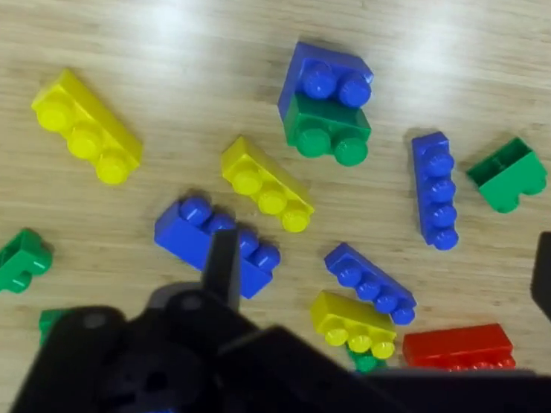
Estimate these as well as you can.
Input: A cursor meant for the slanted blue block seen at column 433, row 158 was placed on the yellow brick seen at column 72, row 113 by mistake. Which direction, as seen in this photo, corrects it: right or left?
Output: right
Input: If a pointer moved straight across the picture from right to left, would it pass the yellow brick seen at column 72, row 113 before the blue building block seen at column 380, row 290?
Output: no
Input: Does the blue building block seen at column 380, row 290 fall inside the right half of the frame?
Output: yes
